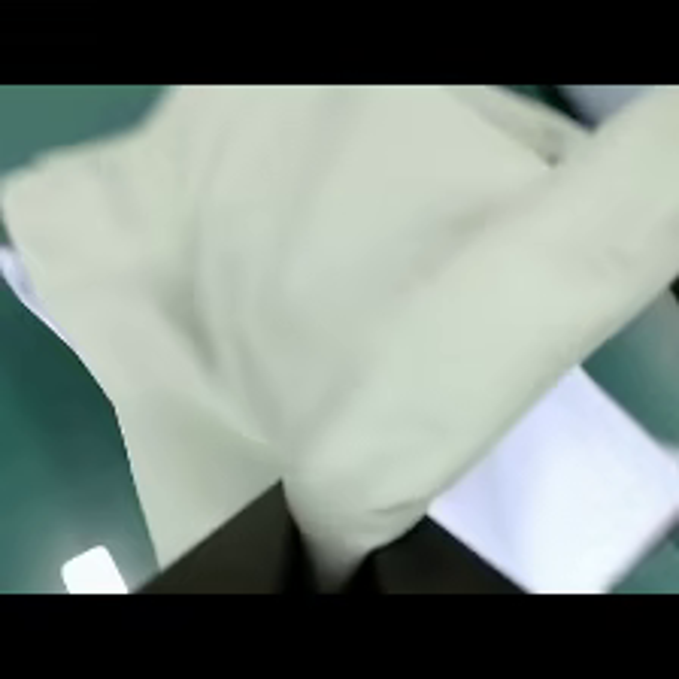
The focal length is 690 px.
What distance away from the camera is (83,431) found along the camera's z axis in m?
0.443

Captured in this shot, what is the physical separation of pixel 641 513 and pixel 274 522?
34.0 centimetres

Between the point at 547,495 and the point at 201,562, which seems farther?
the point at 547,495

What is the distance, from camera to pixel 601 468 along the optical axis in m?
0.406

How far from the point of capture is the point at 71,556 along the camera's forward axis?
1.418 ft

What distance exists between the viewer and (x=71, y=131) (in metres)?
0.481

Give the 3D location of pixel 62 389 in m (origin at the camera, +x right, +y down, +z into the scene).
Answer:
(-0.150, 0.008, 0.448)

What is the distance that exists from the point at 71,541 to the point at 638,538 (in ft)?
1.106

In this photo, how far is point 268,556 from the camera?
119 mm

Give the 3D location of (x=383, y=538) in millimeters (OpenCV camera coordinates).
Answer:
(16, 29, 125)

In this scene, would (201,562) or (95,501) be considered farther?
(95,501)

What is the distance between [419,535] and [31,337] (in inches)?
15.02

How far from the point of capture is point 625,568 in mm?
394

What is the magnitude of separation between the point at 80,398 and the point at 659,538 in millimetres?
357

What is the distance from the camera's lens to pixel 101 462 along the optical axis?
0.440 meters

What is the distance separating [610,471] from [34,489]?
351mm

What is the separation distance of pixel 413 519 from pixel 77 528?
0.349 meters

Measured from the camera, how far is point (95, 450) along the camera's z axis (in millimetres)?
441

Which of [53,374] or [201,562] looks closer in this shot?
[201,562]

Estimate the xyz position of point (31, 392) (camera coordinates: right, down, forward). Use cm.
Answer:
(-17.0, 1.0, 44.9)

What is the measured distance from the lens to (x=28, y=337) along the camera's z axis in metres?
0.449
